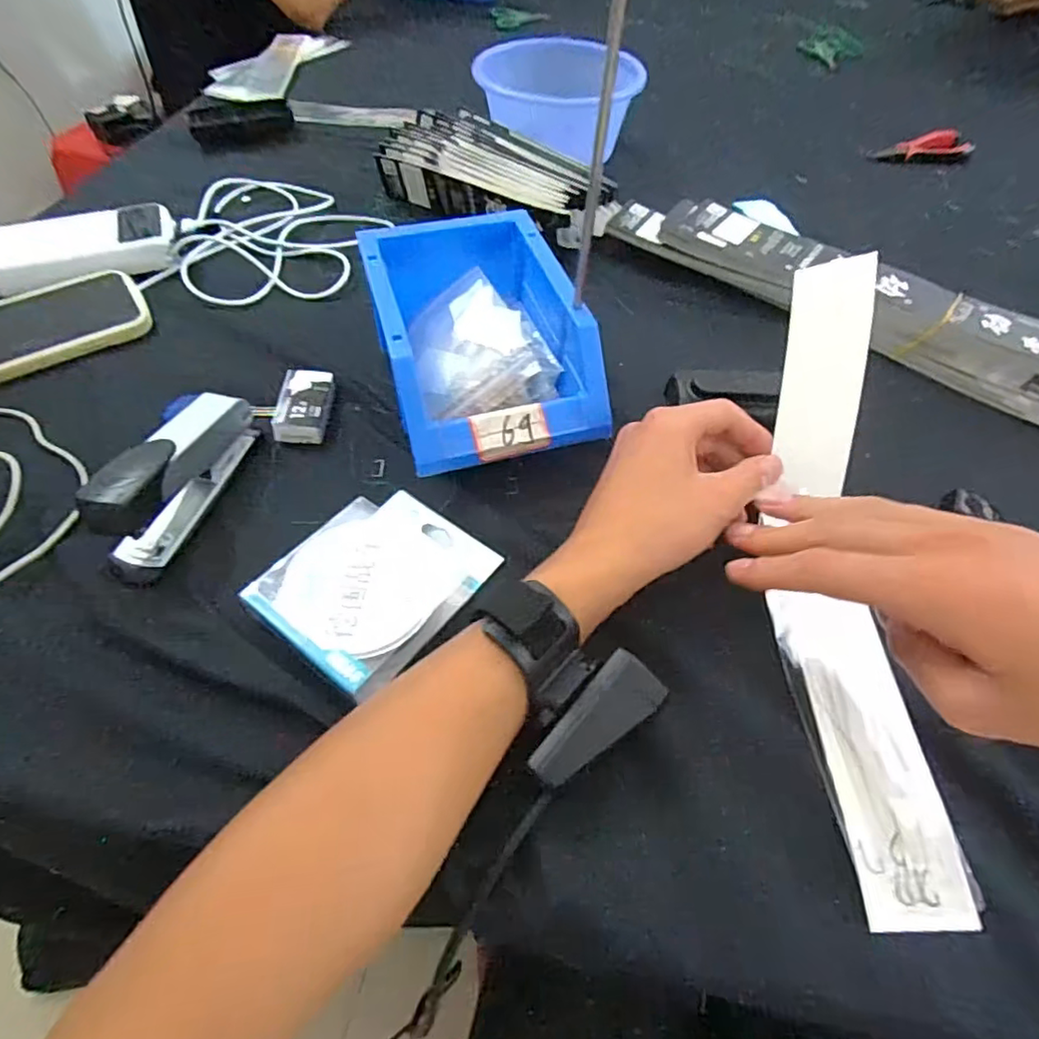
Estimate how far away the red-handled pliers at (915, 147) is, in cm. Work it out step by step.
Edge pixels: (868, 155), (974, 148)
Physical span parallel to the image plane: about 12.0 cm
Apparent span = sqrt((974 - 868)^2 + (155 - 148)^2) = 106 px
Focal length: about 610 px
Distance from the camera = focal length * physical span / apparent span = 610 * 12.0 / 106 = 69.1 cm
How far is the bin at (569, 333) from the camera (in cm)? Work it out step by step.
Edge pixels: (463, 218), (515, 455)
Physical span parallel to the image plane: about 16.1 cm
Apparent span = sqrt((515 - 463)^2 + (455 - 218)^2) = 243 px
Distance from the camera = focal length * physical span / apparent span = 610 * 16.1 / 243 = 40.4 cm
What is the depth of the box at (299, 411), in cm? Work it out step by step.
Edge pixels: (302, 369), (302, 445)
Physical span parallel to the image plane: about 5.1 cm
Apparent span = 445 - 369 = 76 px
Distance from the camera = focal length * physical span / apparent span = 610 * 5.1 / 76 = 40.9 cm
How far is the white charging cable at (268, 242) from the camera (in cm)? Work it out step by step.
Edge pixels: (142, 286), (392, 223)
Physical span parallel to the image plane: about 22.7 cm
Apparent span = sqrt((392 - 142)^2 + (286 - 223)^2) = 258 px
Distance from the camera = focal length * physical span / apparent span = 610 * 22.7 / 258 = 53.7 cm
